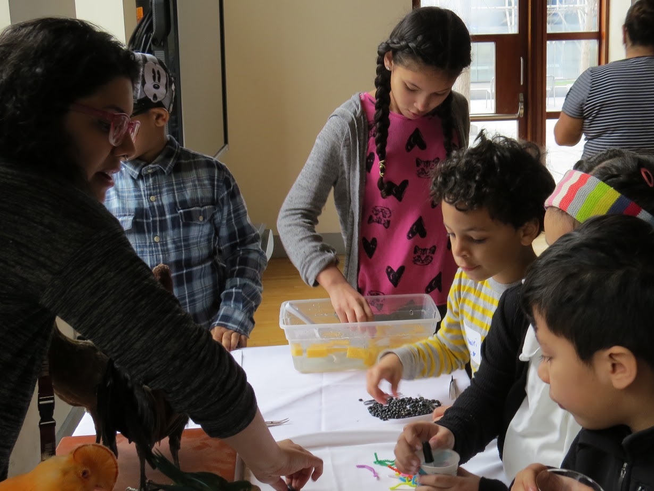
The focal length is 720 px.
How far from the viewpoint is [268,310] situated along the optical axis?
4.78m

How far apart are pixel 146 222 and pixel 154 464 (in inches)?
39.2

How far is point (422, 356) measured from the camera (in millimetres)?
1664

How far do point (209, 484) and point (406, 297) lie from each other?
1016 mm

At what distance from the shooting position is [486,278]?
5.18 ft

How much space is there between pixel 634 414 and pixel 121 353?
0.71 metres

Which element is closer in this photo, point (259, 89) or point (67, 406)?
point (67, 406)

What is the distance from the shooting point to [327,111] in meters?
5.99

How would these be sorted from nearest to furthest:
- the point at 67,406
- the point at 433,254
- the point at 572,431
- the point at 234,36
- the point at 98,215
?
the point at 98,215, the point at 572,431, the point at 433,254, the point at 67,406, the point at 234,36

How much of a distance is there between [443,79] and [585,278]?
95 cm

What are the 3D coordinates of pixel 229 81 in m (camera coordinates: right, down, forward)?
(-0.79, -1.34, 5.91)

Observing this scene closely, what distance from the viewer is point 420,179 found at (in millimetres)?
2004

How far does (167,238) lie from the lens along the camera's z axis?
6.41 ft

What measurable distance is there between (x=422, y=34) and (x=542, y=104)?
15.6 ft

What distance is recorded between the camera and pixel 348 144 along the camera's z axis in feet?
6.57

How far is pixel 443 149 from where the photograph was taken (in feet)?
6.58

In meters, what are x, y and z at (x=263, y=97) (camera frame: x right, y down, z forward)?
(-0.52, -1.22, 5.97)

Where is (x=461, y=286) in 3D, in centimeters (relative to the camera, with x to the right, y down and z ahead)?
(32, 10, 171)

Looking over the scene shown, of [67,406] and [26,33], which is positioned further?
[67,406]

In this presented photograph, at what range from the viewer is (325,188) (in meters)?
2.07

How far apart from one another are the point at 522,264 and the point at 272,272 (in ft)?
13.9

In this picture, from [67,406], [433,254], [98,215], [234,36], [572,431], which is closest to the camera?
[98,215]

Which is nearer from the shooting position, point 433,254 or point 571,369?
point 571,369
